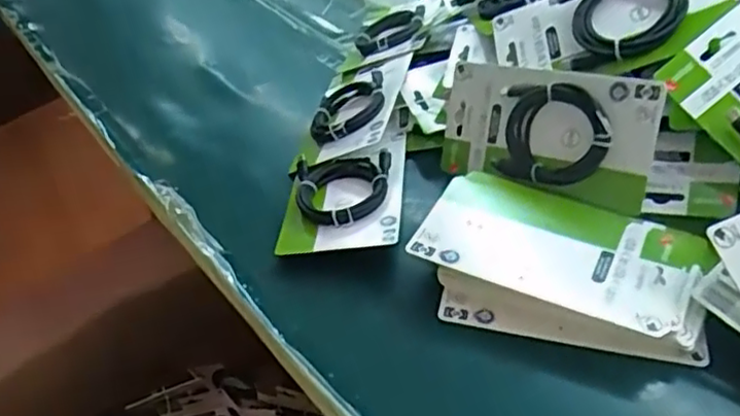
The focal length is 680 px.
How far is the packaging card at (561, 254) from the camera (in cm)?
51.0
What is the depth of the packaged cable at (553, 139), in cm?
56.3
